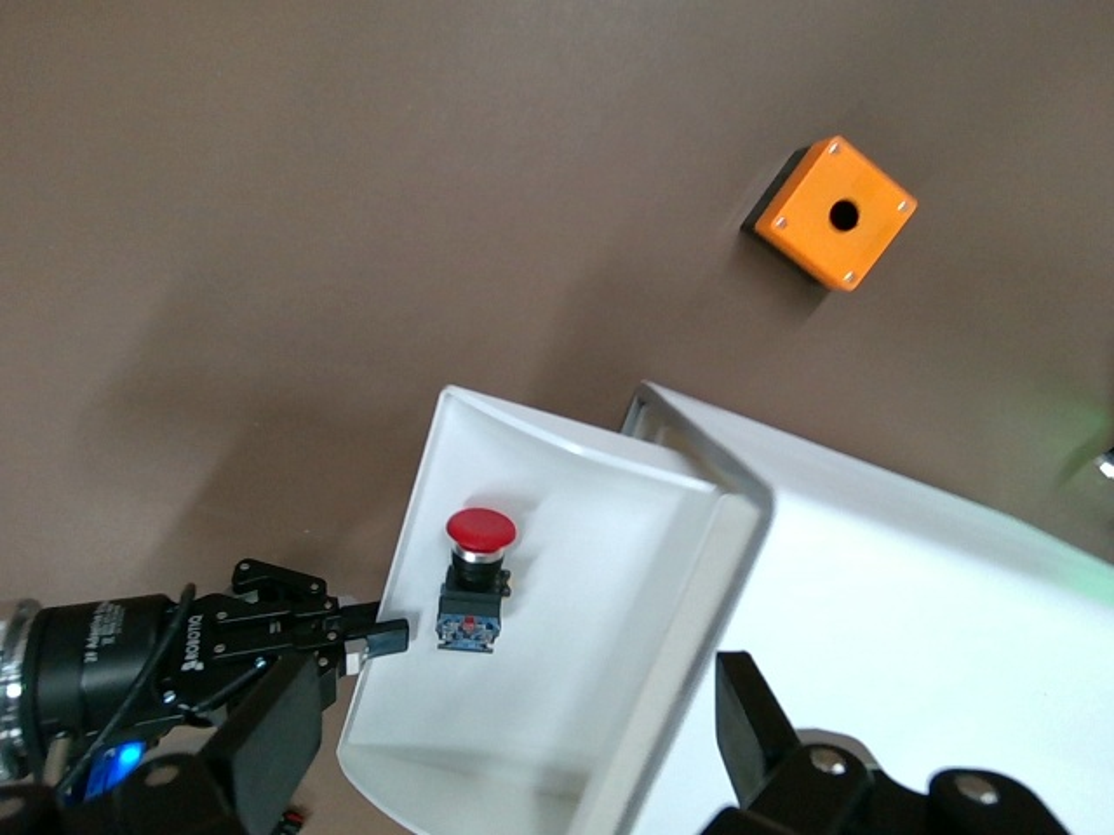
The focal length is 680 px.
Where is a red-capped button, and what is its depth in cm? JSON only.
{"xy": [477, 529], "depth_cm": 37.7}
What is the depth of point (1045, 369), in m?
0.56
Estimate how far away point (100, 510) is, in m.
0.53
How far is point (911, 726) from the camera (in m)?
0.30
